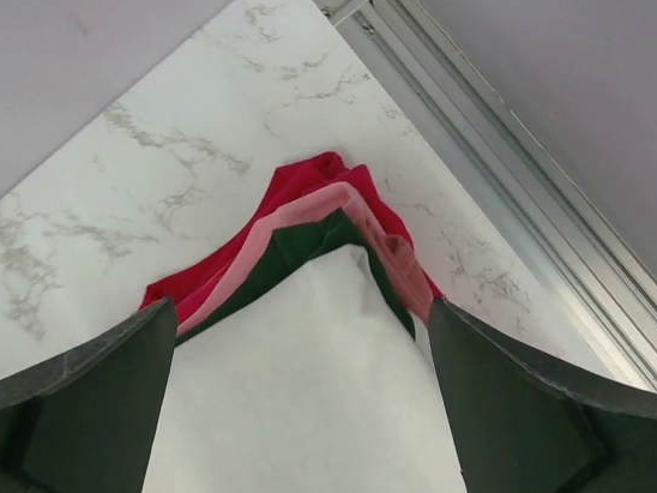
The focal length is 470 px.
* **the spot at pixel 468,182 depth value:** 363mm
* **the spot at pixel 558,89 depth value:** 288mm
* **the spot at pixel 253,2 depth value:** 398mm
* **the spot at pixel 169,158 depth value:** 398mm
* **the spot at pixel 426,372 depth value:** 215mm
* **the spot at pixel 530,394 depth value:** 85mm
